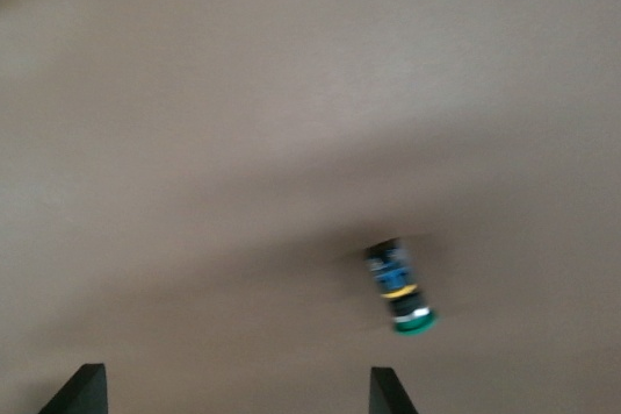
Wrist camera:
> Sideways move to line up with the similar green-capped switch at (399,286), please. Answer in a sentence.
The left/right gap between the gripper fingers and the similar green-capped switch at (399,286) measures 4.7 in right.
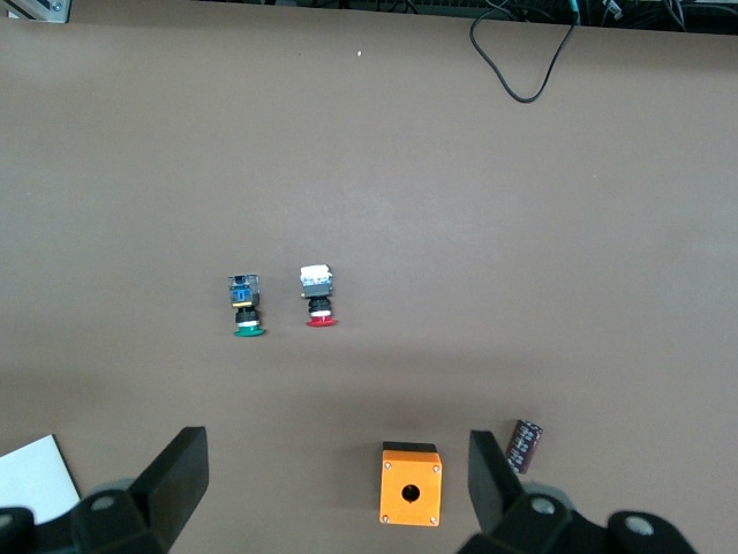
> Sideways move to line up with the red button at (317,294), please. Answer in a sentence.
The left/right gap between the gripper fingers and the red button at (317,294) measures 2.1 in left.
